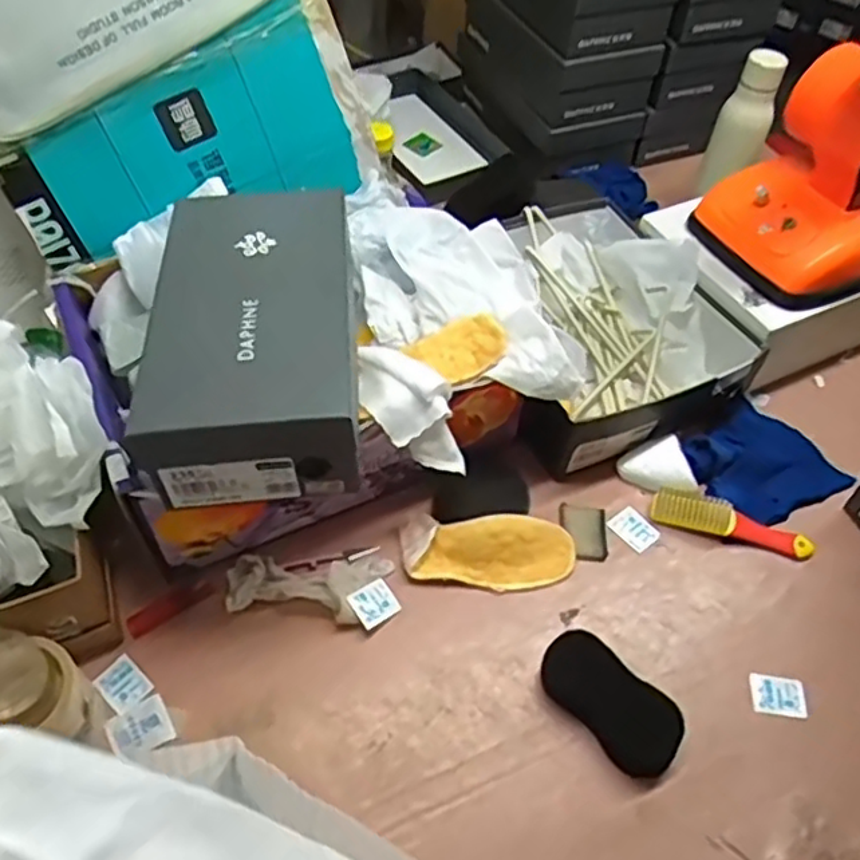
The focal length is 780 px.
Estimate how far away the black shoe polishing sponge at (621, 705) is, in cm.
66.9
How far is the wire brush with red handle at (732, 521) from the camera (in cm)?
79.1
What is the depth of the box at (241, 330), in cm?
67.5
